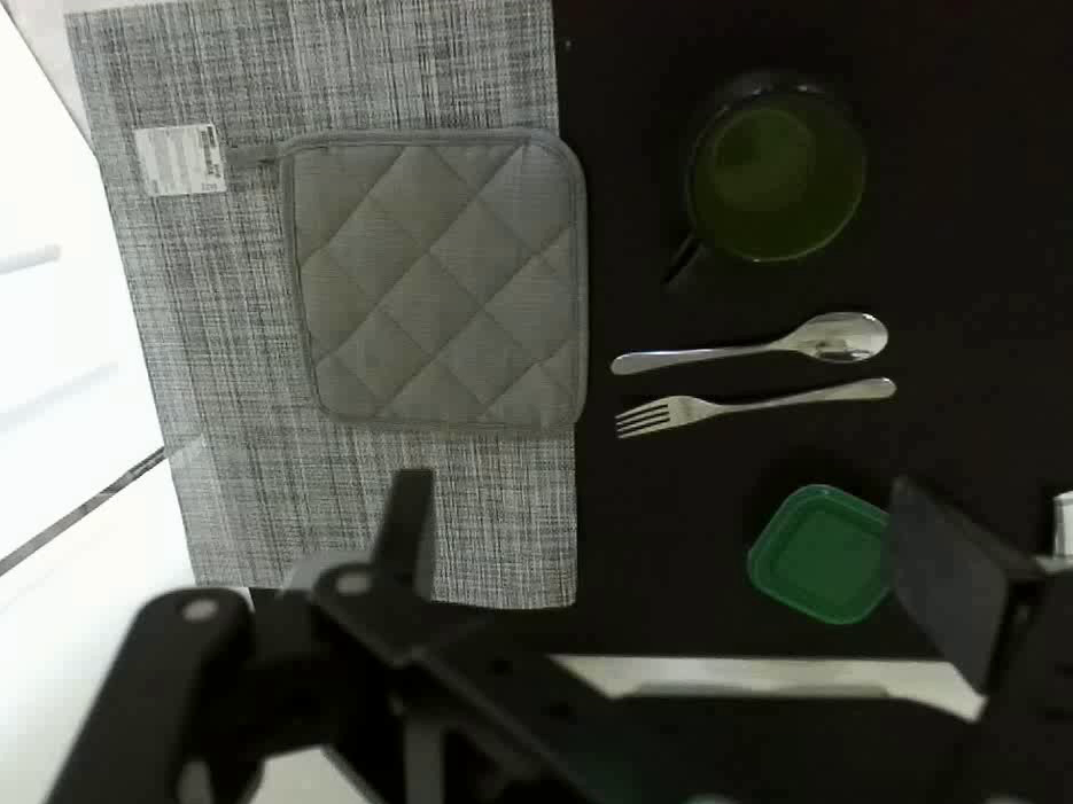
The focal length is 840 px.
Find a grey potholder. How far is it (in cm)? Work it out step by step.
Position in the image: (443, 281)
Endpoints: (431, 132), (435, 426)
Apparent span = √((435 − 431)² + (426 − 132)²) = 294 px
Real span ≈ 20.5 cm
Depth = focal length × real span ÷ apparent span = 840 × 20.5 ÷ 294 = 58.6 cm
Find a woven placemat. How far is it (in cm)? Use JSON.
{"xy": [220, 343], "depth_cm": 62.5}
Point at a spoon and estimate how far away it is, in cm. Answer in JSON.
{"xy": [800, 341], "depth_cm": 53.7}
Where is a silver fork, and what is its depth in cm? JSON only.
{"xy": [735, 407], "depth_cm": 56.8}
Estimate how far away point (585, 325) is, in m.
0.567
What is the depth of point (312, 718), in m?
0.116
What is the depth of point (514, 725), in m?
0.082
